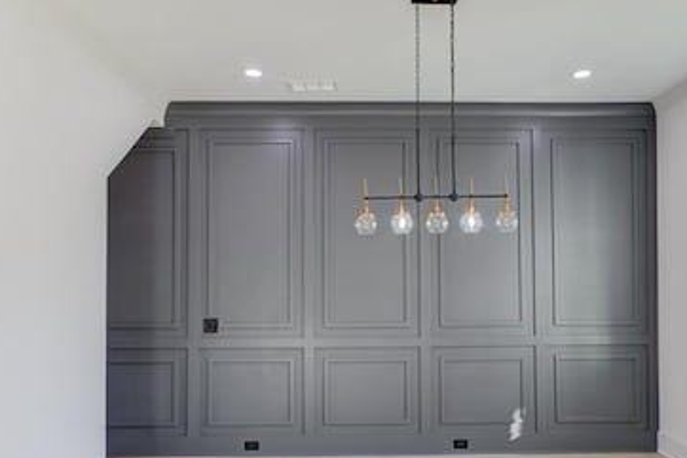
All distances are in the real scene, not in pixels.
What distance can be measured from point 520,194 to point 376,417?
2.16 m

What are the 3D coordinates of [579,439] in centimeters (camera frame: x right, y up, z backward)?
(192, -171, -468)

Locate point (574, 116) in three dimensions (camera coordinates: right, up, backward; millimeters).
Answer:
(1902, 911, -4955)

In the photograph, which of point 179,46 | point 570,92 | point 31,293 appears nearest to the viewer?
point 31,293

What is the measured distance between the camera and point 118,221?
501 cm

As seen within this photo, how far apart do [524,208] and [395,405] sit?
1928 mm

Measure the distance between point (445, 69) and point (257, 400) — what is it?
2880 mm

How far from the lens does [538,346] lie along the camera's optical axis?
4.79 m

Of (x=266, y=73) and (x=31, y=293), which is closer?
(x=31, y=293)

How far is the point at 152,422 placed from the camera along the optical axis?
4.83 meters

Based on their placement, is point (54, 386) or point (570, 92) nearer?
point (54, 386)

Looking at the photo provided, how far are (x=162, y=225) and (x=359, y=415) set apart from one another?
7.22 ft

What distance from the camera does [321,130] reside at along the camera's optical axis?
504cm

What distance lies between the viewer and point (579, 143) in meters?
4.95

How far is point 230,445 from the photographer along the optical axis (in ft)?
15.6

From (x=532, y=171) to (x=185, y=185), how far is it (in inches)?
111

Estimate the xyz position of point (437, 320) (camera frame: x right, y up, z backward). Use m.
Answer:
(0.77, -0.75, -4.85)

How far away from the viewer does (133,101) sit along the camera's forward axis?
438cm

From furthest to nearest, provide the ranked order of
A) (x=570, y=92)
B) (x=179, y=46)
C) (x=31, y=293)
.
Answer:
(x=570, y=92), (x=179, y=46), (x=31, y=293)

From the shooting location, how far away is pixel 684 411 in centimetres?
431

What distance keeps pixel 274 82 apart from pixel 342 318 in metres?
1.87

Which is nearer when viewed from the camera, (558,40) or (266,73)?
(558,40)

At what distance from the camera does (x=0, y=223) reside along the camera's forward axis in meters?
2.96
